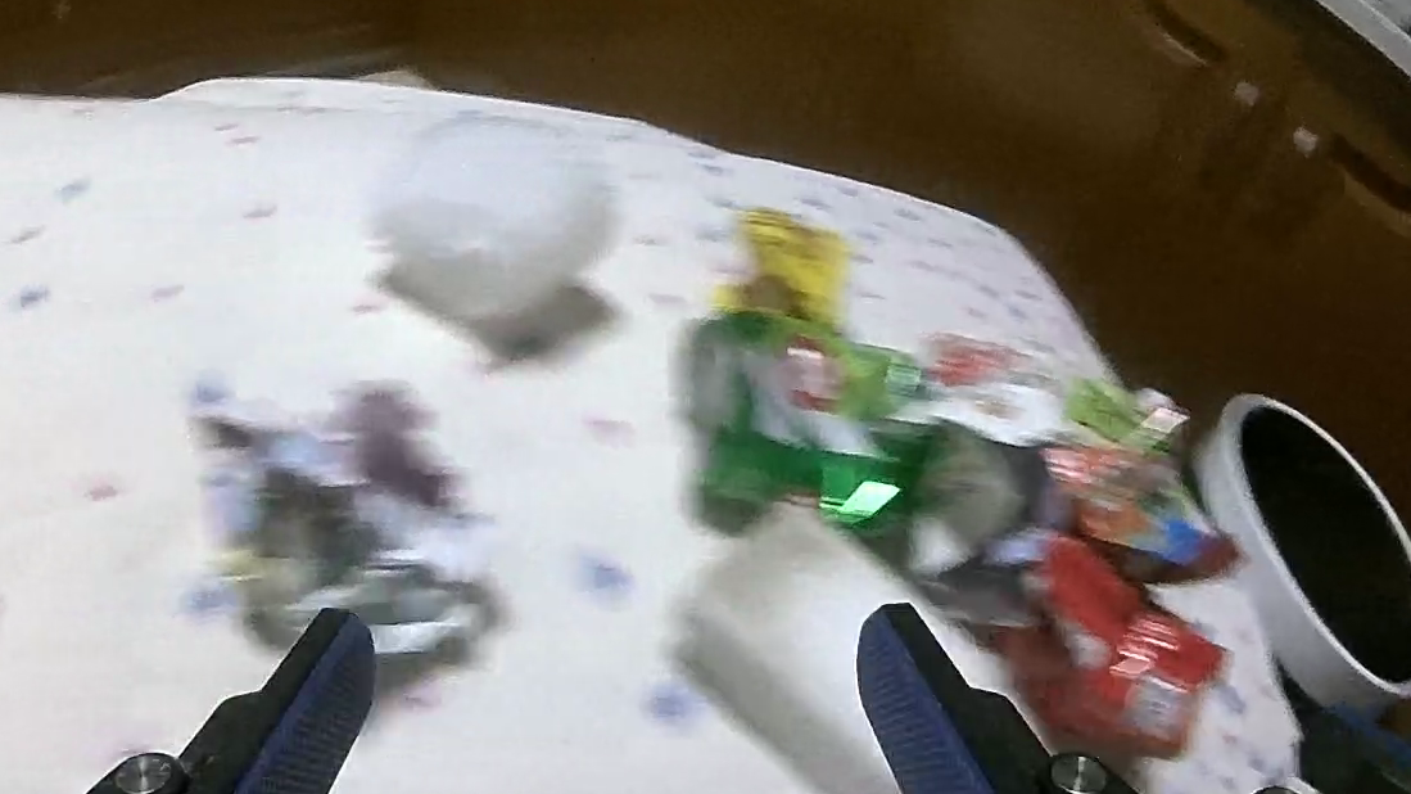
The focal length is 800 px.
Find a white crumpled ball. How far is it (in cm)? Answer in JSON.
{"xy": [493, 231], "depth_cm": 24.6}
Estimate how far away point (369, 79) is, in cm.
140.7
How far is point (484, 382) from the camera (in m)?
0.261
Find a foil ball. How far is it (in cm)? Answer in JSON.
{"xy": [352, 517], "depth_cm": 16.9}
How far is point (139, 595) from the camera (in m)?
0.176
